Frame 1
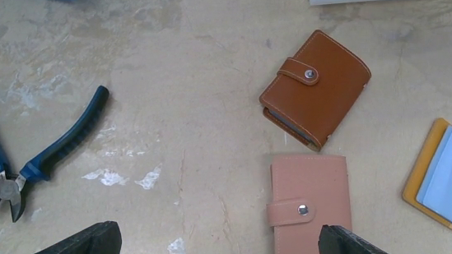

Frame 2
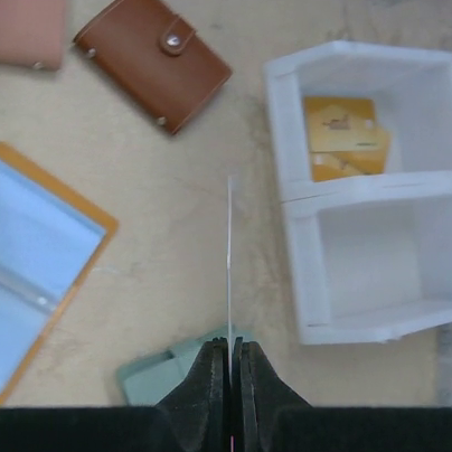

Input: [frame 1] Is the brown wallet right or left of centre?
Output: Right
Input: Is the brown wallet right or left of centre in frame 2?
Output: Left
